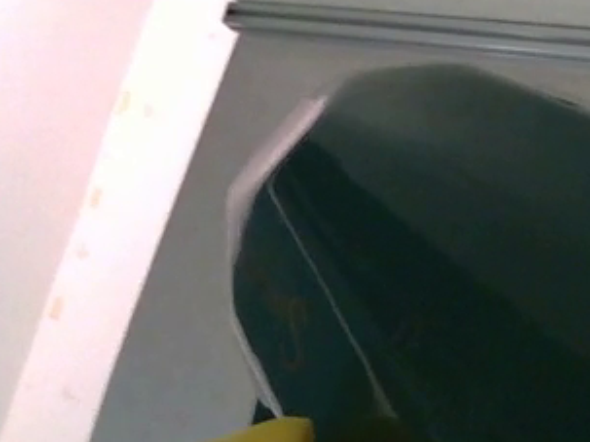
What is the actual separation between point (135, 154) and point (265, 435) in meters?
1.426

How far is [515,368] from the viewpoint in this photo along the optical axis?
71 mm

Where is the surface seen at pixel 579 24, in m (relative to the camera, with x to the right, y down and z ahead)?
(0.289, -0.200, 0.739)

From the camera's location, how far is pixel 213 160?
936mm

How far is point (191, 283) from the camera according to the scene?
2.962 feet

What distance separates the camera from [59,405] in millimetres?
1506

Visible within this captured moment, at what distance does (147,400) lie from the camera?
889mm

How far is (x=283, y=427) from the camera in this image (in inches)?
3.52

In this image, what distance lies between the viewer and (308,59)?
924 mm

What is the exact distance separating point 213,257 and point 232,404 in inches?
6.44

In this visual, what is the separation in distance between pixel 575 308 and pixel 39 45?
1329 millimetres

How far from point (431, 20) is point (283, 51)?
201 millimetres

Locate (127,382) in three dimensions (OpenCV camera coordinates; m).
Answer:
(-0.183, 0.178, 0.906)

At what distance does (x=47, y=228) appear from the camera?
139.4cm

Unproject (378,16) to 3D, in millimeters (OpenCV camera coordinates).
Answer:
(95, -234, 859)

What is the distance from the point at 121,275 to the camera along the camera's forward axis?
58.55 inches
